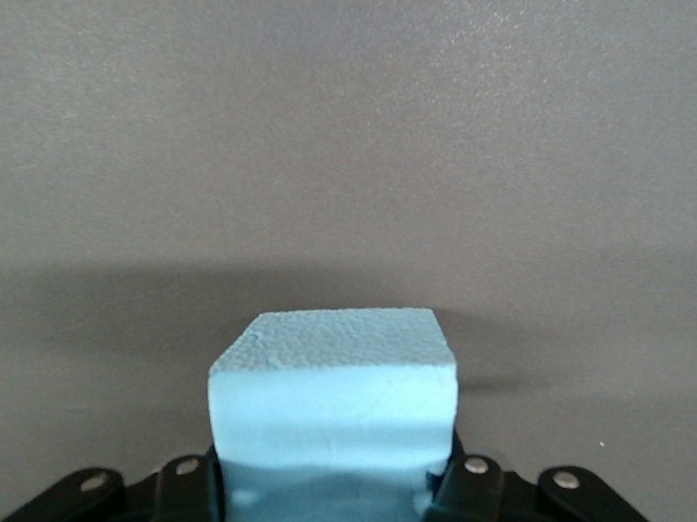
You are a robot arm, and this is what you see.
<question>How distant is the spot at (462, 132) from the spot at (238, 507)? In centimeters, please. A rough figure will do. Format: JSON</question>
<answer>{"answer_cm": 13}</answer>
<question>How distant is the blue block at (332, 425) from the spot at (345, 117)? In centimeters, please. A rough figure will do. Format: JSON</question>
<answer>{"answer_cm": 10}</answer>
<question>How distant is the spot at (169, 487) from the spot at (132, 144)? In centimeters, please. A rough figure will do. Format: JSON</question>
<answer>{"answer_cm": 11}</answer>
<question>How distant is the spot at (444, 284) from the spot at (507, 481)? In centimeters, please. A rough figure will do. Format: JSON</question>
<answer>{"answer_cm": 8}</answer>
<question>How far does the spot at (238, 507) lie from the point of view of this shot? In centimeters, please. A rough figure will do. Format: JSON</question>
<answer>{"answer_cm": 12}</answer>
